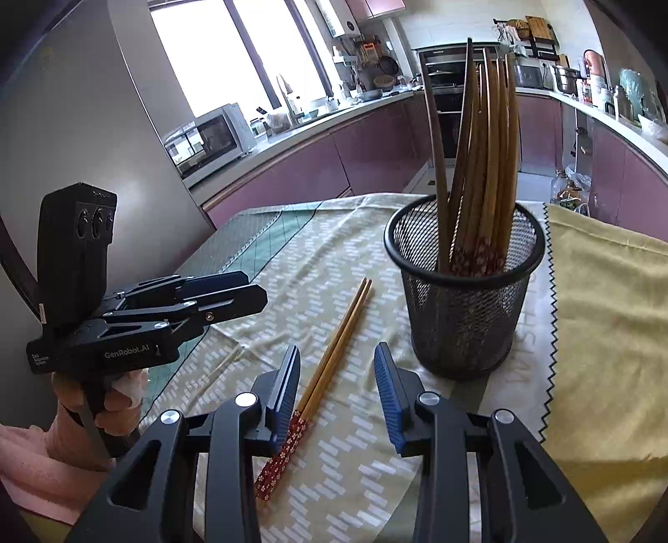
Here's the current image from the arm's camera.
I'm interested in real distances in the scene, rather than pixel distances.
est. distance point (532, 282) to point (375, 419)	0.180 meters
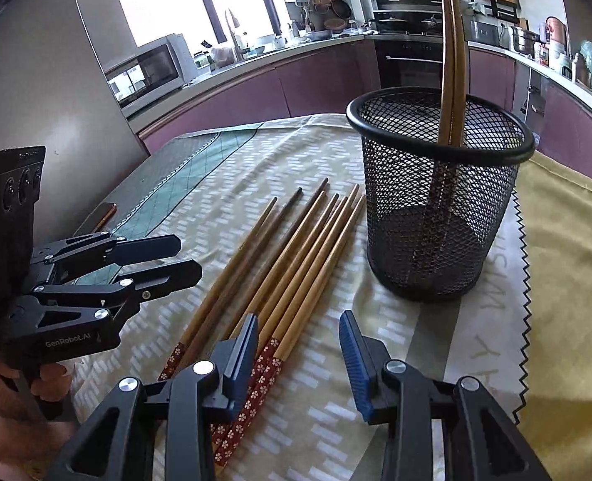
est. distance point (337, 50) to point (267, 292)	1.925 meters
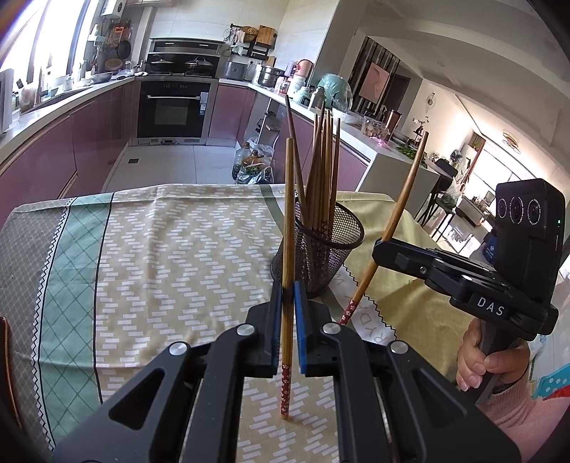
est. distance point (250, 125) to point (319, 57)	0.929 meters
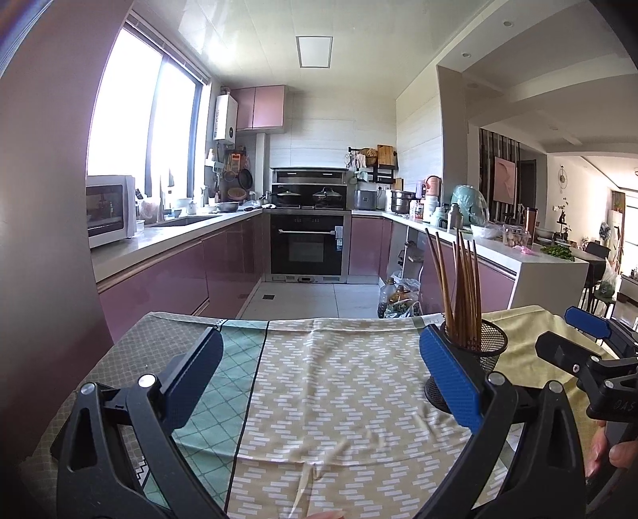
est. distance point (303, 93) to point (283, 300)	2.492 meters
